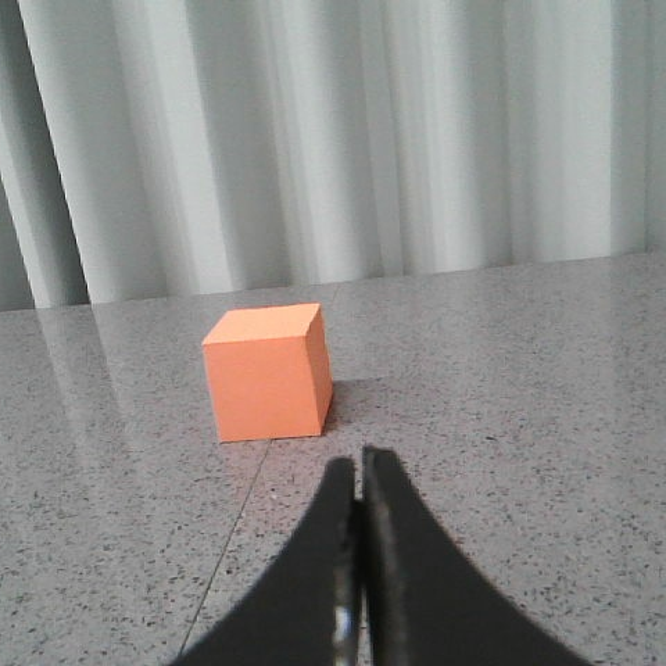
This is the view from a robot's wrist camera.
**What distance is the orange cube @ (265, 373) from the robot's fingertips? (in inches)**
10.8

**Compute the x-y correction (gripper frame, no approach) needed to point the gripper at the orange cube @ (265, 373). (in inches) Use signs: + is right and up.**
-2.1, -3.7

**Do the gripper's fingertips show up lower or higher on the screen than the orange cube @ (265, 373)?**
lower

